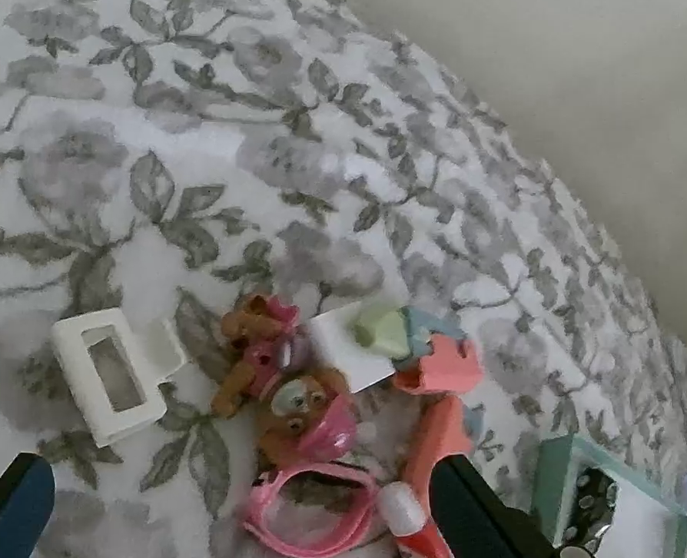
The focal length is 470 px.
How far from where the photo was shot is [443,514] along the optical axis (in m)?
0.10

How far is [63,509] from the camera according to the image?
0.15 m

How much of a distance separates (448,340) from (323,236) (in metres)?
0.10

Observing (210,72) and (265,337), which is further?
(210,72)

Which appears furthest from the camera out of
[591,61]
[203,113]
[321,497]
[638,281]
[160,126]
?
[638,281]

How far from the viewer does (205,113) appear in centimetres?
28.5

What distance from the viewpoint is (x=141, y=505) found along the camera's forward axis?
0.17 metres

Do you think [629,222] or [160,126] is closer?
[160,126]

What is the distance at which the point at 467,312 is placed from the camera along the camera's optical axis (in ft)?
1.06

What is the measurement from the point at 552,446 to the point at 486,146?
282 mm

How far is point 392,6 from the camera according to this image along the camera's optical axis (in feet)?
1.57

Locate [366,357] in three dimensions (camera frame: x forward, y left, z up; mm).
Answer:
(233, -12, -39)

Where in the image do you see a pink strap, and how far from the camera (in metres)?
[314,510], 0.213 metres

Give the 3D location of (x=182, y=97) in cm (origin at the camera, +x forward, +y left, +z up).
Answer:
(28.2, 10.0, 12.1)

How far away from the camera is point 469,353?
283 millimetres

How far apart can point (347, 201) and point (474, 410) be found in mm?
158

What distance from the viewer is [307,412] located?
190 mm

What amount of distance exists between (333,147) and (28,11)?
0.828 feet

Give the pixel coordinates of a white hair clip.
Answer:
(111,376)
